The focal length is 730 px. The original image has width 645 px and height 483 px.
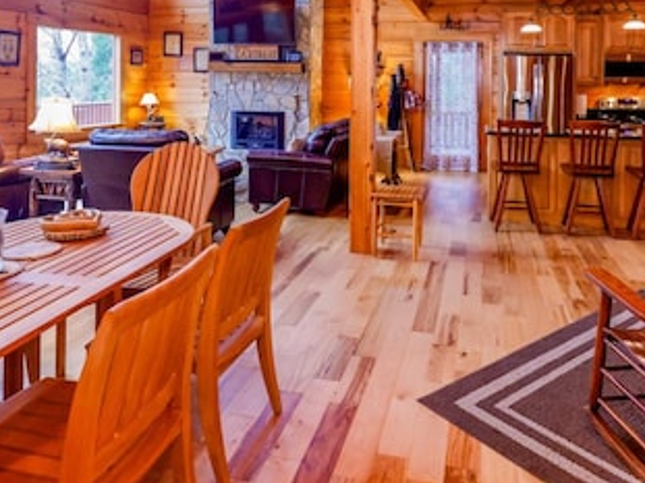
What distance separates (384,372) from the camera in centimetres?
334

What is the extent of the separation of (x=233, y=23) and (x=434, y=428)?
871 cm

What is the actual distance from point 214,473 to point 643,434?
1.58 m

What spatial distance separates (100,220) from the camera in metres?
2.67

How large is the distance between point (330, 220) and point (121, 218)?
439 centimetres

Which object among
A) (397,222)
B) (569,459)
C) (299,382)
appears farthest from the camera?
(397,222)

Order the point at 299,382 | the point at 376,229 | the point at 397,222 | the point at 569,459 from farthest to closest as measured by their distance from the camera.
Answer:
the point at 397,222 → the point at 376,229 → the point at 299,382 → the point at 569,459

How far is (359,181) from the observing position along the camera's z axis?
5.61 meters

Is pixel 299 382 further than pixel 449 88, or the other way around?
pixel 449 88

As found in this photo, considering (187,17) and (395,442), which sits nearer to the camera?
(395,442)

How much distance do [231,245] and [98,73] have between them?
9.30m

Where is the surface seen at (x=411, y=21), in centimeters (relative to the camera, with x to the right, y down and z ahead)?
(137, -341, 1120)

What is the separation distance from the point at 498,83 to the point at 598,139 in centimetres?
470

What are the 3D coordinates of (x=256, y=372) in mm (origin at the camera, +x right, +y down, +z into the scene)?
(-299, 574, 3295)

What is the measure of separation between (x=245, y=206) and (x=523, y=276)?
151 inches

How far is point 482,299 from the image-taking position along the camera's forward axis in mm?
4522

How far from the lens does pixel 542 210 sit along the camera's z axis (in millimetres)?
6958

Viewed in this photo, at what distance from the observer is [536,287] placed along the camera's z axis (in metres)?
4.82

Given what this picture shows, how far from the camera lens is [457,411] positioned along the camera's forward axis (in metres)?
2.96

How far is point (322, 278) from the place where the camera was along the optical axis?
495 cm

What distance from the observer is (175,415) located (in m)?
1.95

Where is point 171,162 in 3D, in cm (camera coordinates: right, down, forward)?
(-75, -39, 354)

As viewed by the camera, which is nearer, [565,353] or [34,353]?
[34,353]
